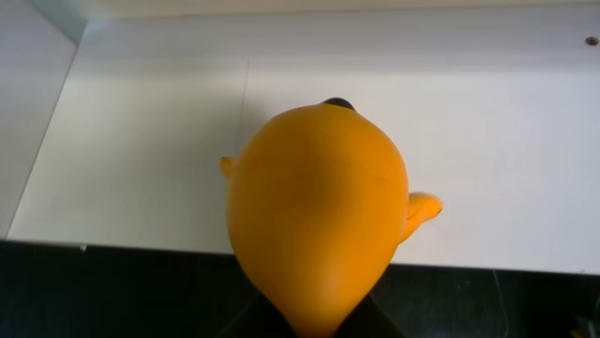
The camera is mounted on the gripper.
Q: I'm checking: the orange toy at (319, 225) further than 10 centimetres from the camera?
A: no
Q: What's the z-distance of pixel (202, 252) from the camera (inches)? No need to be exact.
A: 8
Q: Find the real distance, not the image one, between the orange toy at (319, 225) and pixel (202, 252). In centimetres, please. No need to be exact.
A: 15
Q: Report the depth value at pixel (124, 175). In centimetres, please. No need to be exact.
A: 22
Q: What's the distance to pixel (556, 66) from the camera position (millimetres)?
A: 216
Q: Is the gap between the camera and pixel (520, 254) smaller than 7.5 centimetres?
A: no
